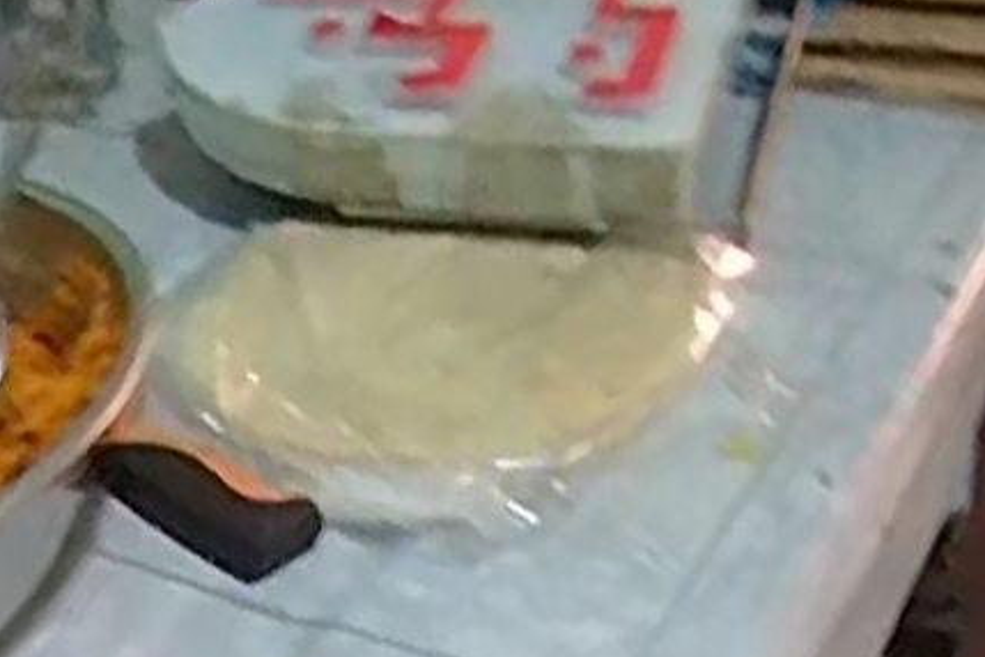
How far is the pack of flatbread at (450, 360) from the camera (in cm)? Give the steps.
Edge pixels: (149, 360), (692, 379)
Physical span ~ 19.8 cm
Apparent span = sqrt((692 - 149)**2 + (379 - 360)**2) = 543 px
Focal length ~ 1700 px
Distance = focal length * physical span / apparent span = 1700 * 19.8 / 543 = 62.0 cm
